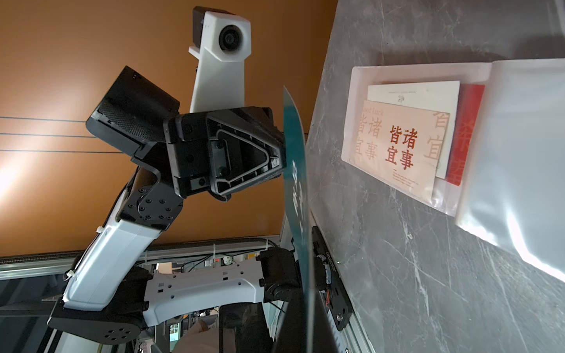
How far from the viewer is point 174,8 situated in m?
0.515

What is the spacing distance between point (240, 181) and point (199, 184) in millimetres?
37

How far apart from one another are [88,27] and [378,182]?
1.940 feet

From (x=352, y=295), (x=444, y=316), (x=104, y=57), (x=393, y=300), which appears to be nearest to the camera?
(x=444, y=316)

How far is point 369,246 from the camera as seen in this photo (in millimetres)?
430

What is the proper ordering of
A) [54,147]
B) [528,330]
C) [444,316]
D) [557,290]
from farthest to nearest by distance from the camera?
[54,147] → [444,316] → [528,330] → [557,290]

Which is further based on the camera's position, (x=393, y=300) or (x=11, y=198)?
(x=11, y=198)

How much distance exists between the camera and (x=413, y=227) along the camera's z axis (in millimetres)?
335

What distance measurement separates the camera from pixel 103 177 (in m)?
0.686

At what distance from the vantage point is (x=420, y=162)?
29.0 cm

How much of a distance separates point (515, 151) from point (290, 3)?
1.651 feet

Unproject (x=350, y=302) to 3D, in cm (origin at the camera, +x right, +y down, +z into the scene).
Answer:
(12.7, 21.4, 49.3)

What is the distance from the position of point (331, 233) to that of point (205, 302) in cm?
26.4

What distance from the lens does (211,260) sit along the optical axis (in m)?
0.888

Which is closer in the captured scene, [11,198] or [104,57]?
[104,57]

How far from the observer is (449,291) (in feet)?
0.938

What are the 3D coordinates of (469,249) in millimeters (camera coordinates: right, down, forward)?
(193, 70, 261)

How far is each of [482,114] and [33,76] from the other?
2.439 feet

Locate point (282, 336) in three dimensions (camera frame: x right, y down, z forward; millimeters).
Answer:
(1, 41, 77)

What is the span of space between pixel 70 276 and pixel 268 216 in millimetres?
556

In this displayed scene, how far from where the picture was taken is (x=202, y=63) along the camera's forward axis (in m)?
0.223

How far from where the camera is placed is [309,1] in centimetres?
54.0

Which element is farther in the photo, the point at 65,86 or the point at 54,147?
the point at 54,147
